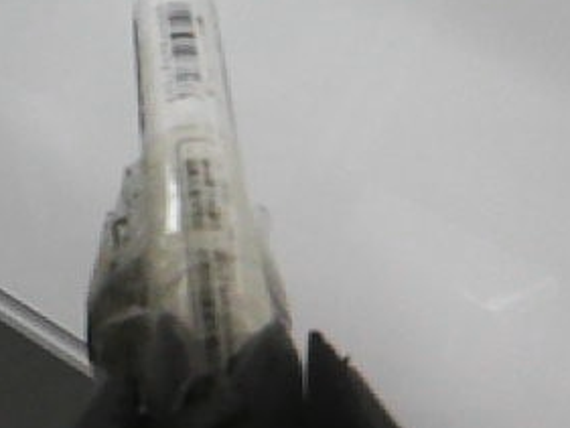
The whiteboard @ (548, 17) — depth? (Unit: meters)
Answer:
0.312 meters
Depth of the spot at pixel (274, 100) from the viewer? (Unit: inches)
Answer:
14.6 inches
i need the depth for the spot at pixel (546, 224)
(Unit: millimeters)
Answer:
343 millimeters
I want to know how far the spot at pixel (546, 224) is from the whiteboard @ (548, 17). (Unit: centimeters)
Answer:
7.1 centimeters
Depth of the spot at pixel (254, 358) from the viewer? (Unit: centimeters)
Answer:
11.3 centimeters
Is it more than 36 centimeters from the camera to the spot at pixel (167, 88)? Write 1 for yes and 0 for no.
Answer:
0
